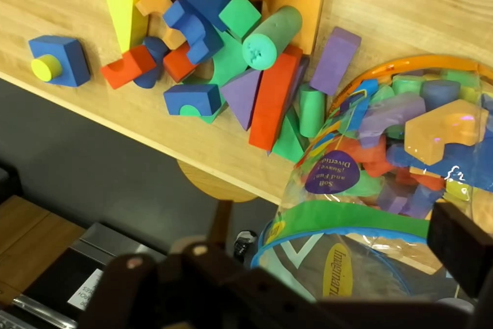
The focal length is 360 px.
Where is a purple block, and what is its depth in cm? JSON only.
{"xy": [343, 42], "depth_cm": 45.3}
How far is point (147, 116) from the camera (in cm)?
68.7
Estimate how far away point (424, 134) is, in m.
0.382
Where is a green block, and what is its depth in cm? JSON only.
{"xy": [239, 15], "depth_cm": 42.1}
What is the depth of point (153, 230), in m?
2.682
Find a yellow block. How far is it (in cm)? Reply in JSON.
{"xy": [46, 67], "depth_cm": 60.6}
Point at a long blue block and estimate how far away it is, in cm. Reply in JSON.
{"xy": [62, 47], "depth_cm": 60.0}
